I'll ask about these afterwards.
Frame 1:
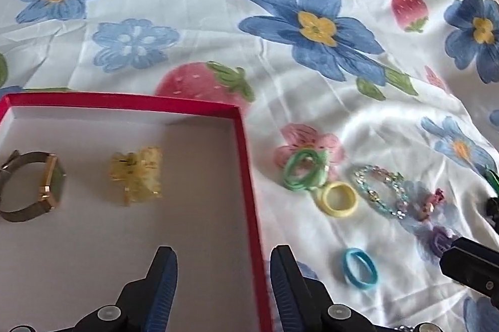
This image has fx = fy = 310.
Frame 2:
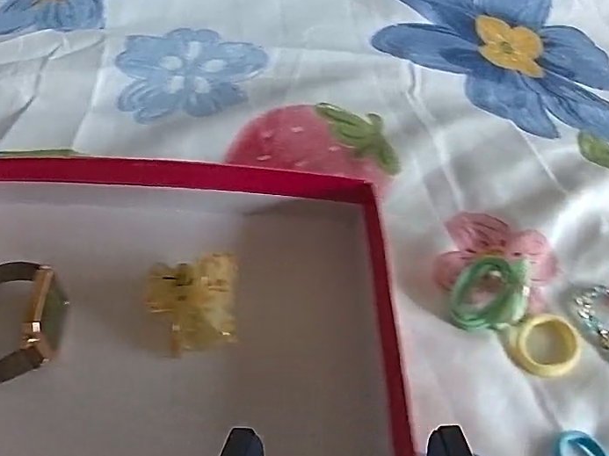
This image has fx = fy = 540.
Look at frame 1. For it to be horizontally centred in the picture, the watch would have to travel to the right.
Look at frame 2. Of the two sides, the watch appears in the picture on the left.
